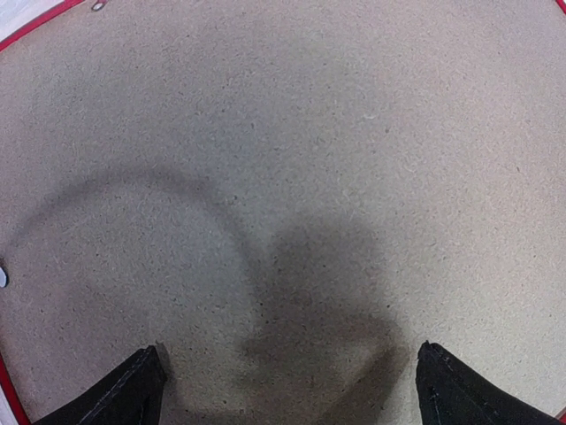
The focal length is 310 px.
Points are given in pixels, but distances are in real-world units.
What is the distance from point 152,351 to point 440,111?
0.472 feet

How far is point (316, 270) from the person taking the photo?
0.348ft

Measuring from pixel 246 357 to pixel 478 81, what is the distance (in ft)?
0.510

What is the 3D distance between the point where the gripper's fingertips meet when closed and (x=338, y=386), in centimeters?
2.3

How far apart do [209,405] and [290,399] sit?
0.030 m

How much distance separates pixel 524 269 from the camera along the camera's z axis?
10.9 cm

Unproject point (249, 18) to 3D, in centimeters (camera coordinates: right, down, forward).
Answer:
(-1.5, -8.5, 11.8)

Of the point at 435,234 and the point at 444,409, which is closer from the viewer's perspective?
the point at 444,409

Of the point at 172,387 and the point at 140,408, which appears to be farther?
the point at 172,387

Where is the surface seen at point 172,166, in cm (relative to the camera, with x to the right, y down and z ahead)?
(-4.1, -1.7, 10.8)

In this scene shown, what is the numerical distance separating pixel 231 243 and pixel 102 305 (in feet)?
0.186

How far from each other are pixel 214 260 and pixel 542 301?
0.484 ft

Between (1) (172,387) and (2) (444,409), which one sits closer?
(2) (444,409)

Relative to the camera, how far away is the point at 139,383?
3.08 inches

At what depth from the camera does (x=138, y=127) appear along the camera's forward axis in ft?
0.360

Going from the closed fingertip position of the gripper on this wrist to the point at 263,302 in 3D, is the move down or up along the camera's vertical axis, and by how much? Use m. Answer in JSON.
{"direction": "up", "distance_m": 0.020}

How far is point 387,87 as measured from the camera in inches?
4.57

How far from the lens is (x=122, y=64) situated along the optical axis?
0.113 m

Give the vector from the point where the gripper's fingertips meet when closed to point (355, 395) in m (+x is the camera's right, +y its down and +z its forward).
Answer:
(0.025, 0.017, 0.007)

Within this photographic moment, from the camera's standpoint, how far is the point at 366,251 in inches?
4.23

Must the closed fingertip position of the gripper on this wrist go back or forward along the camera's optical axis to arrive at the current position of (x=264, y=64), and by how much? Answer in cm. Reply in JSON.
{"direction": "forward", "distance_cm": 2.1}

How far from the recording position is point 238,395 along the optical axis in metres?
0.099

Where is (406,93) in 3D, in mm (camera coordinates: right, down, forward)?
(51, -50, 116)

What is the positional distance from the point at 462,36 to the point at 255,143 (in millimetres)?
121

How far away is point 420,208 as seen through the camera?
0.362 ft
